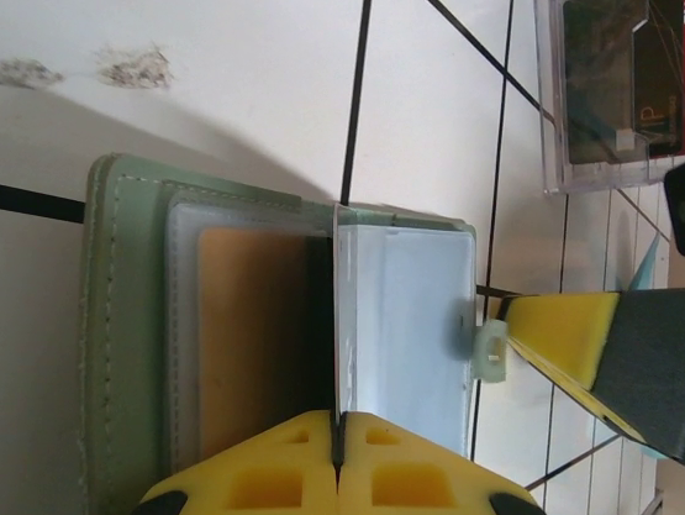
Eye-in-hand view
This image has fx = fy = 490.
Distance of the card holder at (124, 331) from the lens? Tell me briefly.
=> The distance between the lens and the card holder at (124, 331) is 8.1 centimetres.
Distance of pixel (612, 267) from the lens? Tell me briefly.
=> The distance between the lens and pixel (612, 267) is 38.6 centimetres.
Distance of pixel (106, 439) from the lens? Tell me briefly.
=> The distance between the lens and pixel (106, 439) is 7.8 centimetres.
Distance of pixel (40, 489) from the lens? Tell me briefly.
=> The distance between the lens and pixel (40, 489) is 8.4 centimetres.
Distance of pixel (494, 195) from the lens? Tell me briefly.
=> The distance between the lens and pixel (494, 195) is 21.9 centimetres.
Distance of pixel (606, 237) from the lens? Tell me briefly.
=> The distance between the lens and pixel (606, 237) is 36.7 centimetres.
